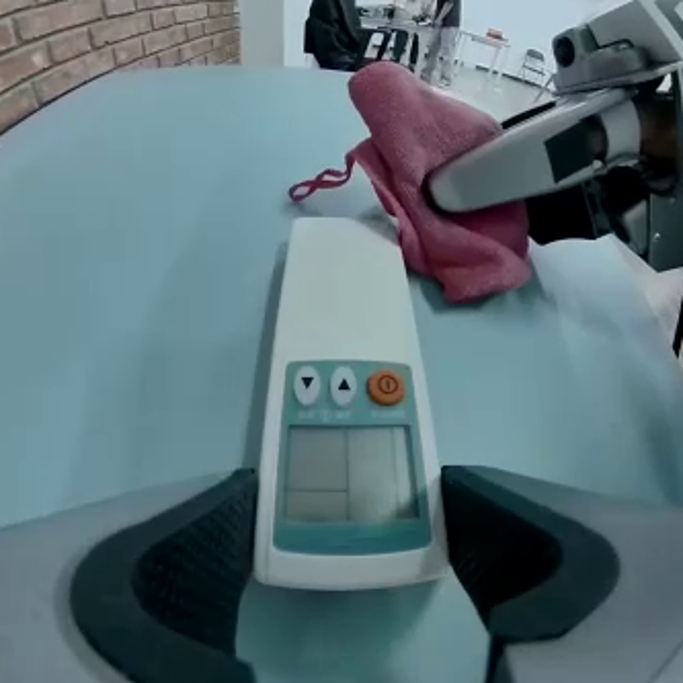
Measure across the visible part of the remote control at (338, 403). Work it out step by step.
True size ≈ 5.6 cm
Opposite edges: (264, 405), (430, 402)
Size in pixels = √((430 - 264)² + (405 - 402)²) = 166 px
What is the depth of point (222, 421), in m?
0.109
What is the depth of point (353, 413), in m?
0.098
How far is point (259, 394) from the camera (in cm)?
11.7
